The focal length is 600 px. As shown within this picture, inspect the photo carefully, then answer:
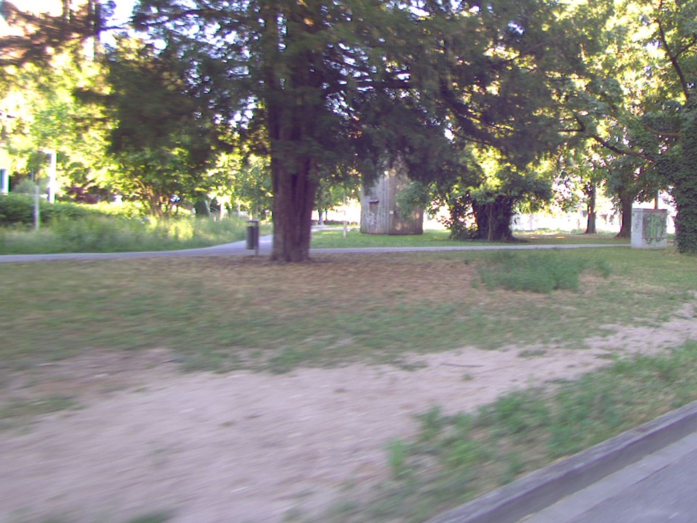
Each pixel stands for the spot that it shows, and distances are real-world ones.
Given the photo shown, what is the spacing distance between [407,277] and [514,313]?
292 centimetres

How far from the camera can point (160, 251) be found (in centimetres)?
1688

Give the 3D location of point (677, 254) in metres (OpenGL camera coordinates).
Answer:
(10.10, 0.18, -17.42)

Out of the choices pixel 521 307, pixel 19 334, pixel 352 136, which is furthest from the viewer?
pixel 352 136

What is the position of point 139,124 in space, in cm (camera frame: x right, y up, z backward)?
(-295, 188, -873)

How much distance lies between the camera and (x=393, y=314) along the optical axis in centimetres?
769

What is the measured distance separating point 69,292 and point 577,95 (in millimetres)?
10688

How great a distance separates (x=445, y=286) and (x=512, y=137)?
369 centimetres

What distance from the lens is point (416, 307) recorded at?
26.8 feet

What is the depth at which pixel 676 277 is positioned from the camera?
12.7 meters

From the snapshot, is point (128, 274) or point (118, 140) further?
point (118, 140)

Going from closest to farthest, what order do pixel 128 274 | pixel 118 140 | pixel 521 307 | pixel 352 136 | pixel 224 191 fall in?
pixel 521 307 → pixel 128 274 → pixel 118 140 → pixel 352 136 → pixel 224 191

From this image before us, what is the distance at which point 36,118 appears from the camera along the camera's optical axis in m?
23.1

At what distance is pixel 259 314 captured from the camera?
7.55 m

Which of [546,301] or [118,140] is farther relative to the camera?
[118,140]

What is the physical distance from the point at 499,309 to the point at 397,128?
139 inches

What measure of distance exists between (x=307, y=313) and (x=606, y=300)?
4871 mm

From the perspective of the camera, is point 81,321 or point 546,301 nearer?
point 81,321

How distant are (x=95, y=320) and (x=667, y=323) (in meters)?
7.02

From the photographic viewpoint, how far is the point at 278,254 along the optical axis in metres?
13.7

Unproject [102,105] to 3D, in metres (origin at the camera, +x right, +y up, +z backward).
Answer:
(-4.15, 2.55, -10.45)

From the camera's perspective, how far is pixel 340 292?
9.09 m

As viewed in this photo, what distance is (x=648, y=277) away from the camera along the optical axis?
491 inches
